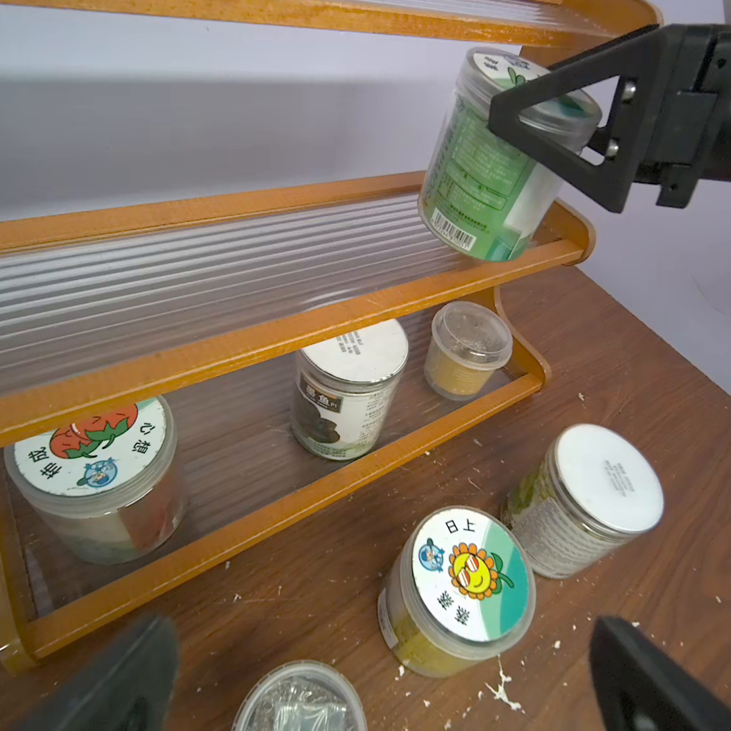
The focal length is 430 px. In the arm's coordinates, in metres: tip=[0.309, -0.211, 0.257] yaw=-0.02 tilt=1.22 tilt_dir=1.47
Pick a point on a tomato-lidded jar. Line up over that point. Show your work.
Tomato-lidded jar: at (95, 469)
Where the gripper would land: below the picture
Error right in the picture ≈ -0.128 m
Error up in the picture ≈ 0.097 m
Picture right, in the arm's axes = (cos(yaw), sin(yaw)) = (cos(-0.02), sin(-0.02)) = (1.000, -0.020)
Picture up, in the arm's axes = (-sin(yaw), cos(yaw)) = (0.020, 1.000)
Move = error right × picture right + error up × picture up = -0.128 × (1.000, -0.020) + 0.097 × (0.020, 1.000) = (-0.126, 0.100) m
New position = tip + move = (0.309, -0.211) + (-0.126, 0.100) = (0.183, -0.111) m
Distance to move = √((-0.126)² + 0.100²) = 0.161 m
Already lined up (within 0.02 m)? 0.161 ≥ 0.02, so no
